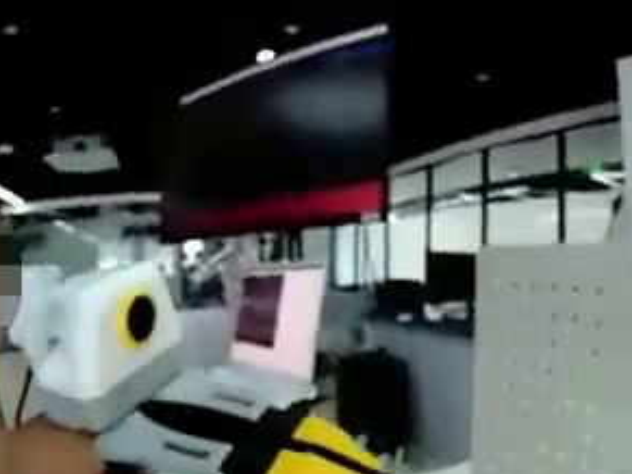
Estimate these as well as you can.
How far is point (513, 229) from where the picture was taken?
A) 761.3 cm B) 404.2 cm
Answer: B) 404.2 cm
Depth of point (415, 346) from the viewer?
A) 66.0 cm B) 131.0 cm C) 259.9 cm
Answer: C) 259.9 cm
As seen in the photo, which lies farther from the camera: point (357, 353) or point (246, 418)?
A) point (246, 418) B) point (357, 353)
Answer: B) point (357, 353)
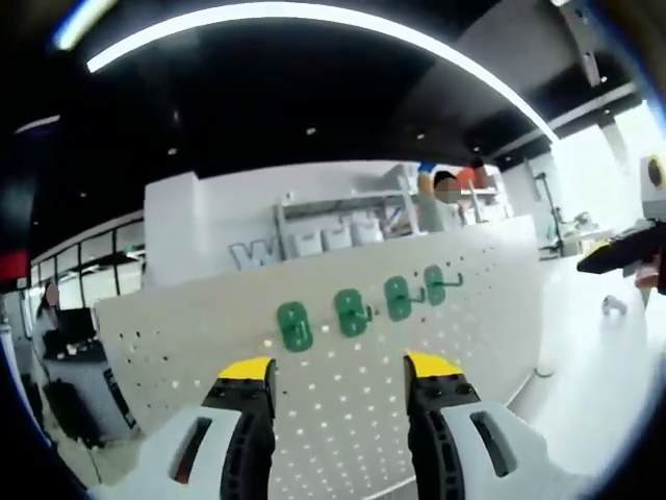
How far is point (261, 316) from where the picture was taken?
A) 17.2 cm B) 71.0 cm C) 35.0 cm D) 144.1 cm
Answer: A) 17.2 cm
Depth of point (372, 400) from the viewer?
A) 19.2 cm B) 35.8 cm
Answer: A) 19.2 cm
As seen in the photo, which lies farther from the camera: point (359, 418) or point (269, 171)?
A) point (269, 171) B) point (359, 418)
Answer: A) point (269, 171)
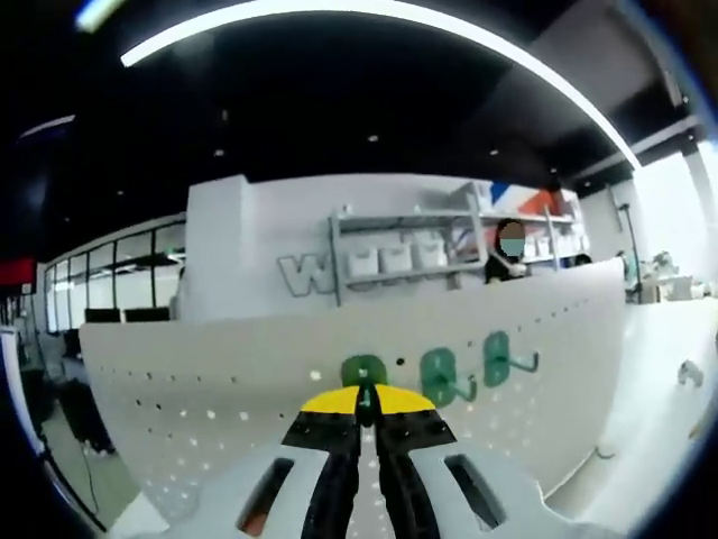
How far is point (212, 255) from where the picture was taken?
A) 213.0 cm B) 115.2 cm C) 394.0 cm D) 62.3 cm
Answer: A) 213.0 cm
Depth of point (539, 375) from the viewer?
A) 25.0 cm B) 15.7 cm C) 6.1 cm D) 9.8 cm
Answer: B) 15.7 cm
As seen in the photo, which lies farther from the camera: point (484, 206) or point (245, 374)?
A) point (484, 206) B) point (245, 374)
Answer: A) point (484, 206)
